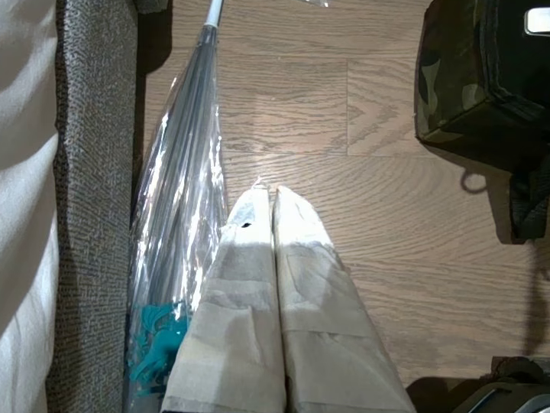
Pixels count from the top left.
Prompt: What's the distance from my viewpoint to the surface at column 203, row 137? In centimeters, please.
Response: 62.8 cm

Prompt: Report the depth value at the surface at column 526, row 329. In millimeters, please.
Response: 652 mm

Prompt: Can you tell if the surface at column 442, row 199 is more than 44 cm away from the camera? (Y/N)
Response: Y

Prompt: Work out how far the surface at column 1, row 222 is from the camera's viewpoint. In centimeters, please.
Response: 21.9 cm

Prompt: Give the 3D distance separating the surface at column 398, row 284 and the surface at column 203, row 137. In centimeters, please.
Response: 30.9 cm

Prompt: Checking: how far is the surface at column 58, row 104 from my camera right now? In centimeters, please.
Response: 31.6 cm

